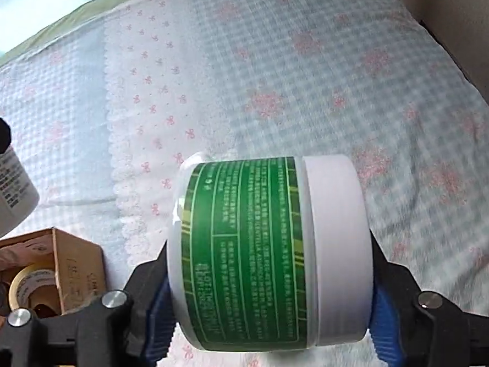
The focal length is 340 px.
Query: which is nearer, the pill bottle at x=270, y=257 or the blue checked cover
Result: the pill bottle
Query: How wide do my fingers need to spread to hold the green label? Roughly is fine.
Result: 3 centimeters
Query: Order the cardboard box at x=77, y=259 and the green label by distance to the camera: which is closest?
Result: the green label
